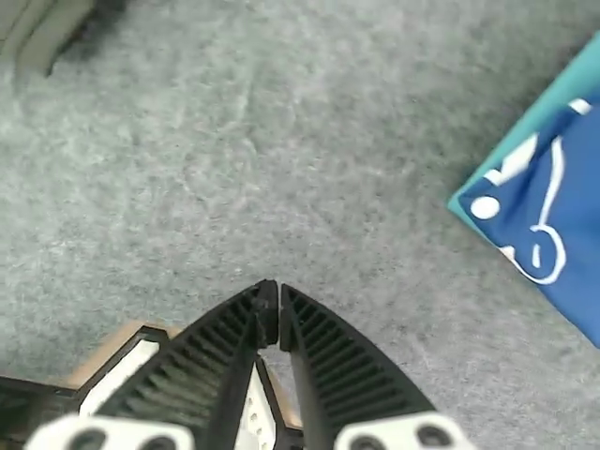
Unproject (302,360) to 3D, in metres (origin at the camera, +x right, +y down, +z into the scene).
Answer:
(0.001, 0.033, 0.101)

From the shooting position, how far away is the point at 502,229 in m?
0.198

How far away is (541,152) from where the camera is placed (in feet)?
0.634

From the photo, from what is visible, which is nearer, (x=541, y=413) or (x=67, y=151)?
(x=67, y=151)

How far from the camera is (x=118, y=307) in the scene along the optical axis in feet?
0.775

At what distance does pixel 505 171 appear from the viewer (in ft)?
0.654

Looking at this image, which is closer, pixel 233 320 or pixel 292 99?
pixel 233 320

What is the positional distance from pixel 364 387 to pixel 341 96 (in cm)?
15.4

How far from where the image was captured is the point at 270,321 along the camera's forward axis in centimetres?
12.3

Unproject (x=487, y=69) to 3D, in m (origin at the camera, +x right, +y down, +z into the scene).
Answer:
(0.093, -0.074, 0.209)

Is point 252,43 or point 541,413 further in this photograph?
point 541,413

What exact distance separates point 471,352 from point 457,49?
17.1 centimetres

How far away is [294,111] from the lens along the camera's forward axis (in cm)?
21.0

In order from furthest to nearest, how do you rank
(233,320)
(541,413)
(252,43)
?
1. (541,413)
2. (252,43)
3. (233,320)

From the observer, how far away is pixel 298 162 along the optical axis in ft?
0.714

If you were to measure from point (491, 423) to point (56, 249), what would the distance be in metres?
0.280

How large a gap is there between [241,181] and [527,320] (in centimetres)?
18.6

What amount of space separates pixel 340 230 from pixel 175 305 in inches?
3.96

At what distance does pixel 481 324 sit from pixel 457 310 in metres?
0.018

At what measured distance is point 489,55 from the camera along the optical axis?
0.207 metres

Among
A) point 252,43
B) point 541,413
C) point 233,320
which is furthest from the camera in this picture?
point 541,413

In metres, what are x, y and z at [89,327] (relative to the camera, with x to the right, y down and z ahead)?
(-0.116, 0.059, 0.239)

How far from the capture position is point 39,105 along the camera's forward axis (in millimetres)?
204
